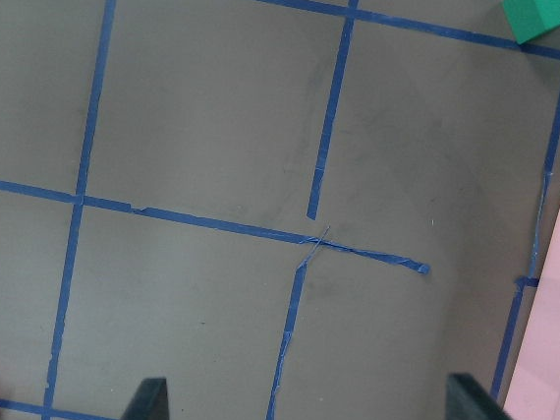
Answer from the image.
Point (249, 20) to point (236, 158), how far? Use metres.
Approx. 0.141 meters.
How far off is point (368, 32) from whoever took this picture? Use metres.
Approx. 0.472 meters.
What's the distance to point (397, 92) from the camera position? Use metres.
Approx. 0.477 meters.
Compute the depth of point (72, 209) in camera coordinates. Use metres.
Approx. 0.474 meters.
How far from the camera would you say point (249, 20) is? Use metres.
Approx. 0.468 meters.
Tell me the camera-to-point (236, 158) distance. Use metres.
Approx. 0.476 meters.
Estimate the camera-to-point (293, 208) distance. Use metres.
Approx. 0.481 meters.
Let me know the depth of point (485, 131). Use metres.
Approx. 0.482 meters.
